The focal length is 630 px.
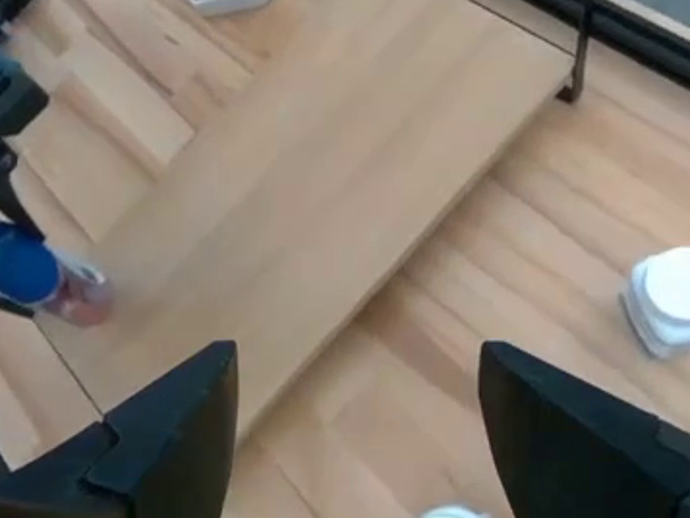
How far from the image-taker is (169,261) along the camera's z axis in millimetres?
466

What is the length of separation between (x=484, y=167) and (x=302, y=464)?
0.783 ft

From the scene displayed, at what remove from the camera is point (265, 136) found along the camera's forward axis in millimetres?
477

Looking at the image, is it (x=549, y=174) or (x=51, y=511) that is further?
(x=549, y=174)

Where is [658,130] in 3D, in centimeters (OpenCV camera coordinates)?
(21.4, -8.8, 44.4)

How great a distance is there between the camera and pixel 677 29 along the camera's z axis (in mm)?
456

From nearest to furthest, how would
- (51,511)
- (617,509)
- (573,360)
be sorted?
(51,511) < (617,509) < (573,360)

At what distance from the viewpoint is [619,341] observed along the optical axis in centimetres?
40.9

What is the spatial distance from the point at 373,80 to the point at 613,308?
0.751ft

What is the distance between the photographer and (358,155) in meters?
0.451

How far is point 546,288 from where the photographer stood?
0.431 metres

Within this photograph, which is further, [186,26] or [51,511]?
[186,26]

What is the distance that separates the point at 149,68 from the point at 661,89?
44.0 cm

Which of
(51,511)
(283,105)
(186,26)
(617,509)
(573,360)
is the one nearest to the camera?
(51,511)

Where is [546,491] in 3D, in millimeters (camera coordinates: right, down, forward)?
(27, 31, 85)

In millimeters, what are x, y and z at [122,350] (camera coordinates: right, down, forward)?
(-164, 67, 453)

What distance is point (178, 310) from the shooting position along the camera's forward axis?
0.451 metres

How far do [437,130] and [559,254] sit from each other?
118mm

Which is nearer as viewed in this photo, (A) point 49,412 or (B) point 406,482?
(B) point 406,482

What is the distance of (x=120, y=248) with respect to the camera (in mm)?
482

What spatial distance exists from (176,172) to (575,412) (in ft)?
1.476

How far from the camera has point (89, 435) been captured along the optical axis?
0.069 m

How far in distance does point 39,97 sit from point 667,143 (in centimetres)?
39.6
